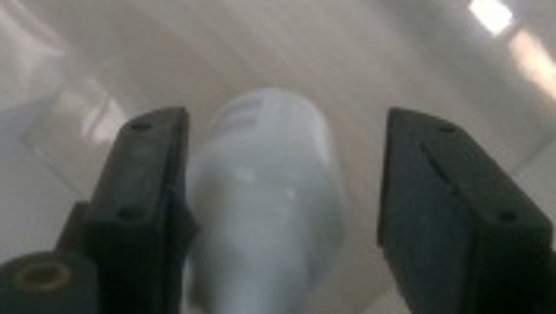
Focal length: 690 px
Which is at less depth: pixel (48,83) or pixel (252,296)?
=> Pixel (252,296)
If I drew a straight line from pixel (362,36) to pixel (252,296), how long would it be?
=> 8.5 cm
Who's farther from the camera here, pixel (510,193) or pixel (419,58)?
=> Pixel (419,58)
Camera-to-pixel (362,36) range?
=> 16.2 cm
